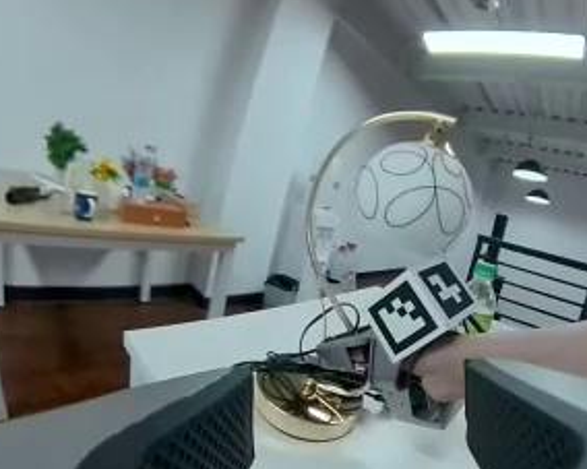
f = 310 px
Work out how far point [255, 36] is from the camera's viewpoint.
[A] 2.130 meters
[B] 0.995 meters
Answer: A
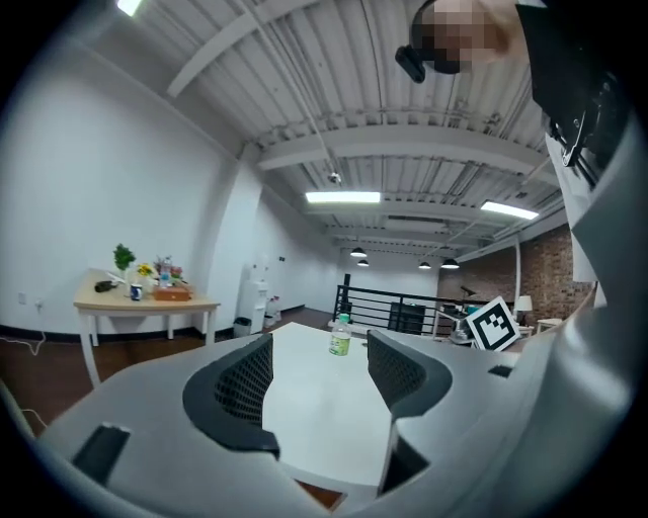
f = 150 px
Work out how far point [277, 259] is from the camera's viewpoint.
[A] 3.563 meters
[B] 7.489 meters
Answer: A
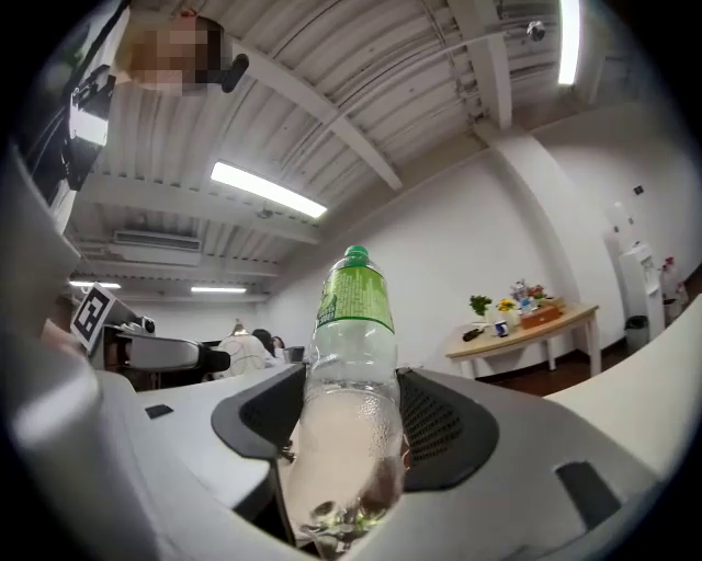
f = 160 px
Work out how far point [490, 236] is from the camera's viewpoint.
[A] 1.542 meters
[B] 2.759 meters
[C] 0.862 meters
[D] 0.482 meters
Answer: A
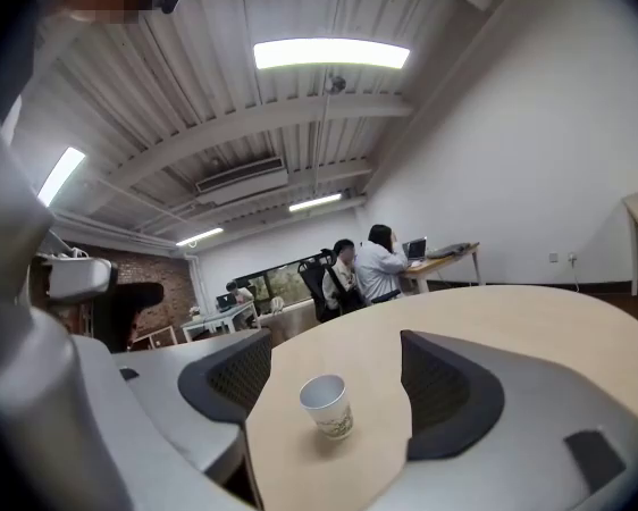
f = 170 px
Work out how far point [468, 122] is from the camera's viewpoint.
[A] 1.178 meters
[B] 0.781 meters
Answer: A
